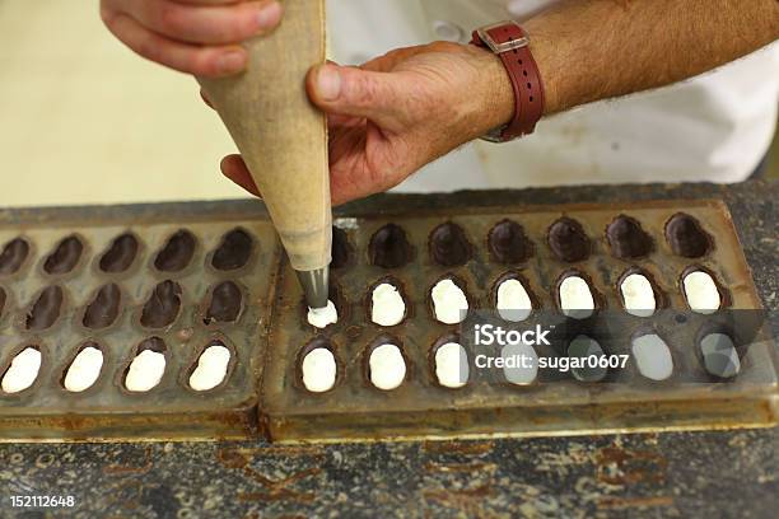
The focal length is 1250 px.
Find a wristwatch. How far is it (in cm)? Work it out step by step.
Pixel: (518, 74)
Endpoints: (504, 22), (526, 134)
Size in pixels = sqrt((526 - 504)^2 + (134 - 22)^2) = 114 px
Physical size: about 6.5 cm
Depth = focal length * physical size / size in pixels = 1250 * 6.5 / 114 = 71.3 cm
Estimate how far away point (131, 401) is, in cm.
67.2
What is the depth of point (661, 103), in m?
0.863
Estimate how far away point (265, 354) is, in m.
0.688
